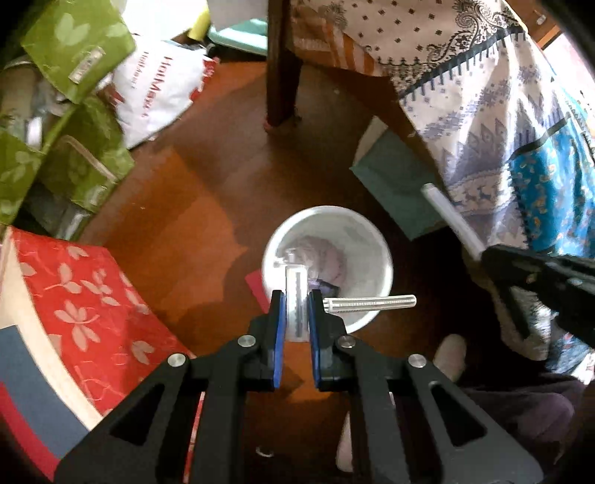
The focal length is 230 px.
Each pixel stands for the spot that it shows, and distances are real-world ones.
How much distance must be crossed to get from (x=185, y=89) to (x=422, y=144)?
0.60 meters

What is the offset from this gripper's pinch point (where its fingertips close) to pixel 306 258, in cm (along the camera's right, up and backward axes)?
(1.8, -0.3, -33.9)

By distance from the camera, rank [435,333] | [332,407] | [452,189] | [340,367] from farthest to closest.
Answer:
[435,333]
[332,407]
[452,189]
[340,367]

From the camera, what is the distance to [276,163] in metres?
0.53

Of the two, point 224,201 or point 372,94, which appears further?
point 224,201

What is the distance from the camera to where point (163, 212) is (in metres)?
0.47

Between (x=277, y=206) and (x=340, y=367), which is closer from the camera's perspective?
(x=340, y=367)

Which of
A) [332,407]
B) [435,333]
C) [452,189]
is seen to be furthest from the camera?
[435,333]

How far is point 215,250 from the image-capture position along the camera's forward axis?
480 millimetres

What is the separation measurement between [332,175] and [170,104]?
1.555ft

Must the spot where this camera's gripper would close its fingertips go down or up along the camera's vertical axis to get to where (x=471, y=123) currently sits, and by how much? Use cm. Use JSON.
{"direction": "up", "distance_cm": 14.1}

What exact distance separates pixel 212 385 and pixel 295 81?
500mm

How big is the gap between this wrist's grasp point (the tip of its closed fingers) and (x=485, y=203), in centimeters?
21.4

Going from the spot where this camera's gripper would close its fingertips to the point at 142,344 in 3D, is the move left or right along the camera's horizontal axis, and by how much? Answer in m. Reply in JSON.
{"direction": "left", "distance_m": 0.276}

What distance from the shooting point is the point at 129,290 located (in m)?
0.41

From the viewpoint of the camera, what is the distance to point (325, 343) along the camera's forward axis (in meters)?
0.08

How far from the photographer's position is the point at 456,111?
5.33 inches

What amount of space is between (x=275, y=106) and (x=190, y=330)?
538 millimetres

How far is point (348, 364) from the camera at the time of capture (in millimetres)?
68

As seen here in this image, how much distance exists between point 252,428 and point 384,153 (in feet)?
2.33

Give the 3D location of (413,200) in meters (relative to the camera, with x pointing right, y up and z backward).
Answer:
(0.246, 0.084, -0.439)

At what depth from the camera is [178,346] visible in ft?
1.34

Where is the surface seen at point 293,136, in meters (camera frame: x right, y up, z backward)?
(-0.011, 0.263, -0.541)

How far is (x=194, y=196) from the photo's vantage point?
490 mm

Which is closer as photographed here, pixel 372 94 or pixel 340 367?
pixel 340 367

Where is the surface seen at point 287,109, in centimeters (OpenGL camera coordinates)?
(-2.6, 31.5, -48.9)

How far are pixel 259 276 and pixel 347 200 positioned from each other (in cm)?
27.1
